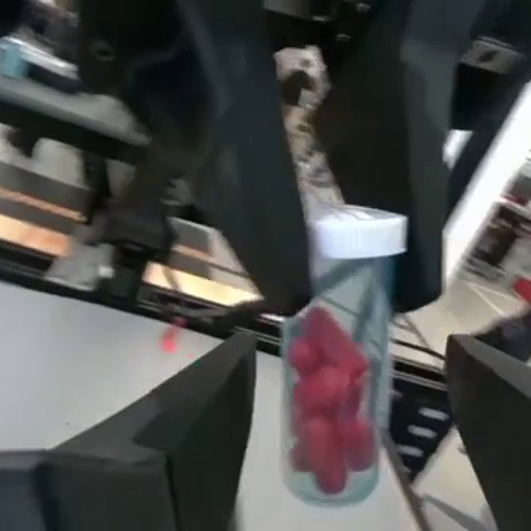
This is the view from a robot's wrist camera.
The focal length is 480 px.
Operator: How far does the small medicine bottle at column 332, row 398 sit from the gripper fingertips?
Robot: 11 millimeters
